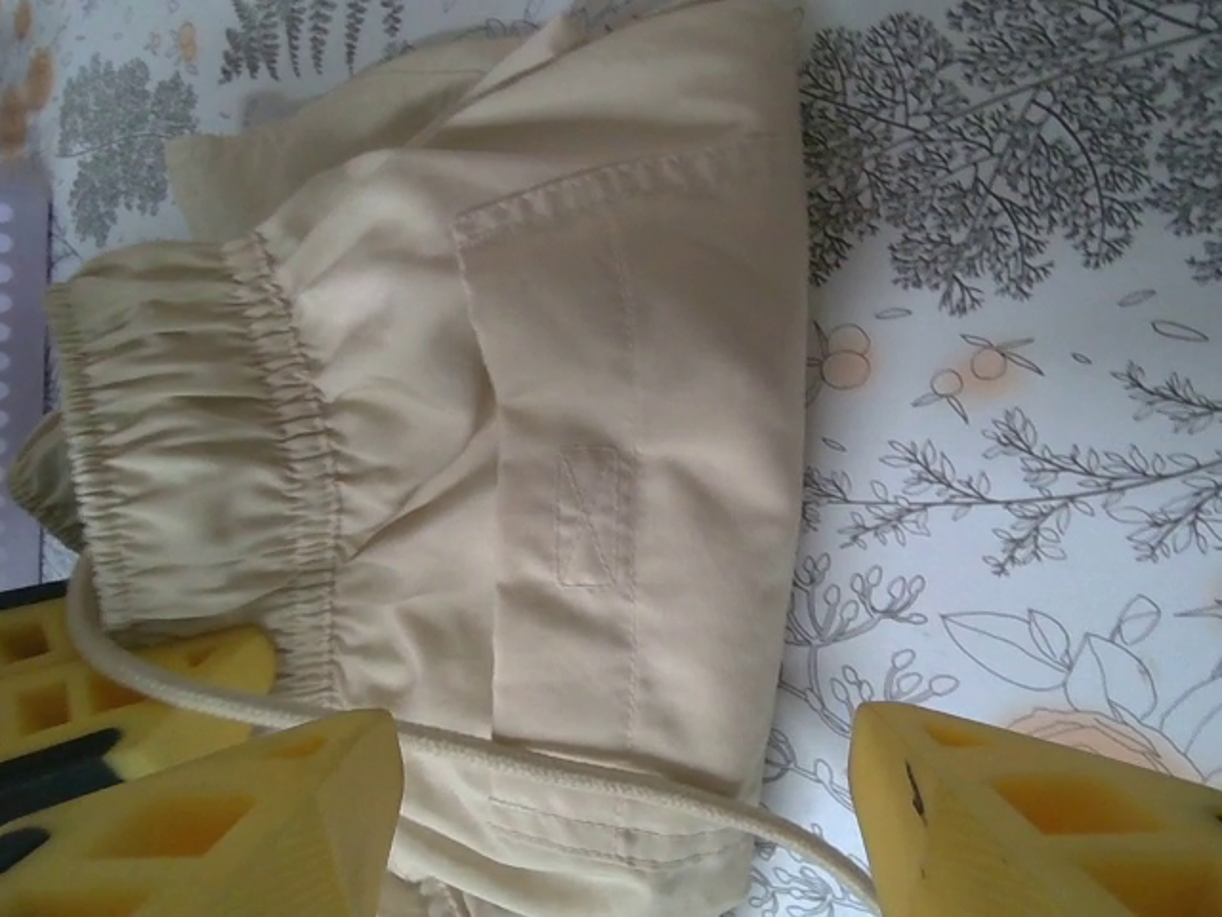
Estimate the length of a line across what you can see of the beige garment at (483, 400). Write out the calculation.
Real size ≈ 14.7 cm
Endpoints: (65, 400), (800, 400)
Size in pixels = 800 − 65 = 735 px
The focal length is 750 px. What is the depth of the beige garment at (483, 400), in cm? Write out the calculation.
Distance from the camera = focal length × real size / size in pixels = 750 × 14.7 / 735 = 15.0 cm
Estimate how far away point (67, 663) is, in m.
0.14
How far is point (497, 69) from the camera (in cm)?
18.3
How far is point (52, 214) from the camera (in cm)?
38.4
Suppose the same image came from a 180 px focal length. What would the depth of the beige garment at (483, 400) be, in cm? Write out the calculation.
Distance from the camera = focal length × real size / size in pixels = 180 × 14.7 / 735 = 3.6 cm
